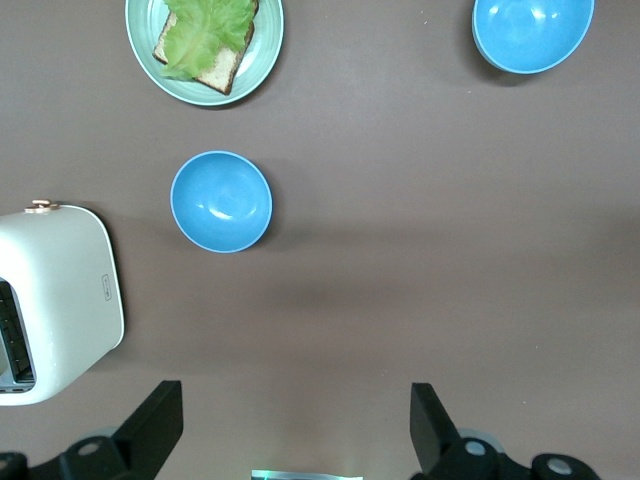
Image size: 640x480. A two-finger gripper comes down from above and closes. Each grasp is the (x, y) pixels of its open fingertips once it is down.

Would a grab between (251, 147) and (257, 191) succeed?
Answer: No

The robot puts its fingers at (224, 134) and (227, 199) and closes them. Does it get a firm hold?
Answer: Yes

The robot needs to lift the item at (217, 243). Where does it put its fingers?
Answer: [[225, 134], [229, 199]]

